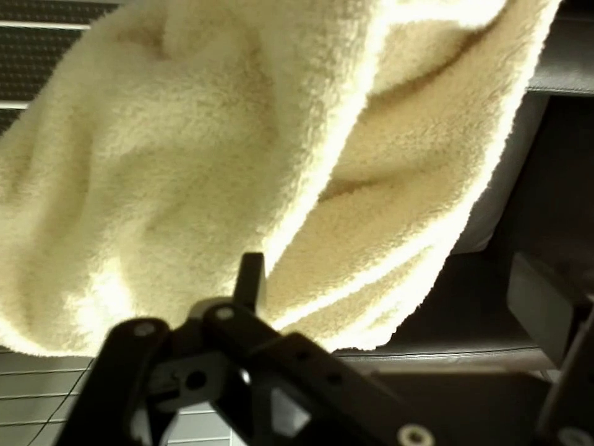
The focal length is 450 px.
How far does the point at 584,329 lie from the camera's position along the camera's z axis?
0.103 meters

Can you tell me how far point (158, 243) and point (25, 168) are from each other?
79 millimetres

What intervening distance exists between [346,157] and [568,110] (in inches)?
33.82

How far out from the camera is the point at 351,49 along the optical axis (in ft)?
0.460

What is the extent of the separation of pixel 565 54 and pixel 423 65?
1.750 feet

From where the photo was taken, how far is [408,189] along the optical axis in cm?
22.4

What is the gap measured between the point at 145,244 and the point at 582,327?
0.187m

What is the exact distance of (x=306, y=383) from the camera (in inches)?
3.29

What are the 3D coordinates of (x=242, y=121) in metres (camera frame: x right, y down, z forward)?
(-0.021, -0.039, 0.174)

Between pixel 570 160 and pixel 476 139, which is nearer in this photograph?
pixel 476 139

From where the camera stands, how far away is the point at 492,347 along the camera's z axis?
100.6cm

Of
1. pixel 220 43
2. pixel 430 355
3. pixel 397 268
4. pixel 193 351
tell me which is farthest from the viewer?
pixel 430 355

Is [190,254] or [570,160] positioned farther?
[570,160]

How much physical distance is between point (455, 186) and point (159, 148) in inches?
5.35

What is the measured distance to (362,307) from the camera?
261 millimetres

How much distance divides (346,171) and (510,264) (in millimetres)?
1003

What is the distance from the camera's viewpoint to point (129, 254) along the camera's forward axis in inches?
9.23

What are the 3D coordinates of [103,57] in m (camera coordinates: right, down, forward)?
(-0.078, -0.066, 0.184)

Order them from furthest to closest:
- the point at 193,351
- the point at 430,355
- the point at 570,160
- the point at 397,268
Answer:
the point at 430,355 > the point at 570,160 > the point at 397,268 > the point at 193,351

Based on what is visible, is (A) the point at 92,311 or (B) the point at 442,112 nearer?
(B) the point at 442,112

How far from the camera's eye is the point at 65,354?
0.294m

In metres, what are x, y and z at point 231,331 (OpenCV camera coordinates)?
(-0.016, 0.026, 0.108)

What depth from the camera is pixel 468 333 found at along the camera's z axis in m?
1.019
